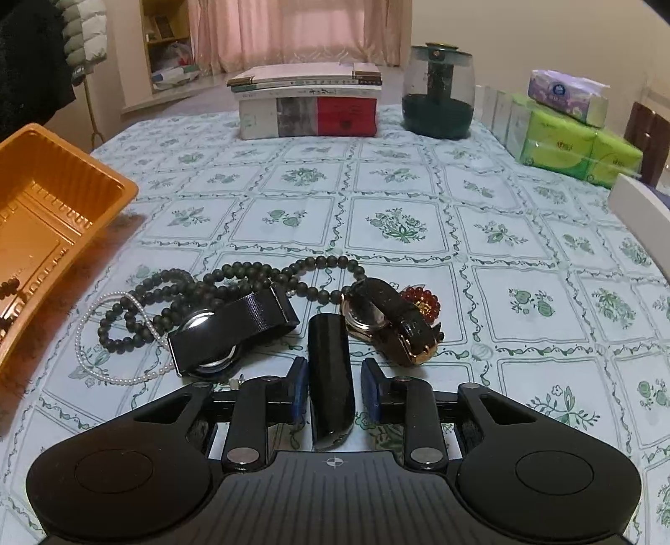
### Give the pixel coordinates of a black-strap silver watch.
(x=226, y=330)

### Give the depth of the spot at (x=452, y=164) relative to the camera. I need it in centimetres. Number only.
35

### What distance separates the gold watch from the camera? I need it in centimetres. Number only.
15

